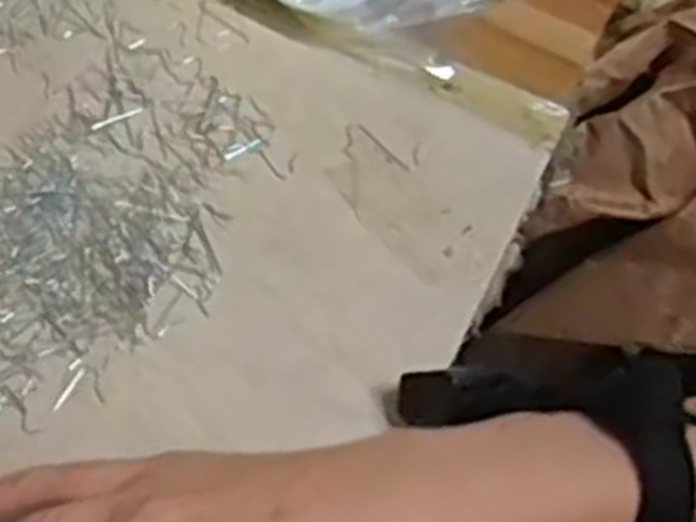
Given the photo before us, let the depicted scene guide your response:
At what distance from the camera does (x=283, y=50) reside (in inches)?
19.87

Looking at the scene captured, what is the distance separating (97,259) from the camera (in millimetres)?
431

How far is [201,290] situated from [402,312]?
84mm

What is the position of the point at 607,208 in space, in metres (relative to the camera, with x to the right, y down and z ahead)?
(0.131, -0.031, 0.586)

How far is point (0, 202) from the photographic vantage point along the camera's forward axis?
43.3cm

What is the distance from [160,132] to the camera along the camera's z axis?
46.8cm

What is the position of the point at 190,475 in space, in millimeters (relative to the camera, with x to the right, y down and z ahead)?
(-52, 67, 337)

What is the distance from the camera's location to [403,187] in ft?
1.572

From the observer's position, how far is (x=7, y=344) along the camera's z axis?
406 mm

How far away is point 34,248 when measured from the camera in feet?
1.401

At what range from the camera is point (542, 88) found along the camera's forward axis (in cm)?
51.9

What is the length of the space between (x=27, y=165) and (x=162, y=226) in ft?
0.222

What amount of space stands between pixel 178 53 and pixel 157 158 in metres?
0.063

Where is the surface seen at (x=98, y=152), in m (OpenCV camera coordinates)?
(-0.114, -0.048, 0.456)

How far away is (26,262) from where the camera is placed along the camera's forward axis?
1.389ft
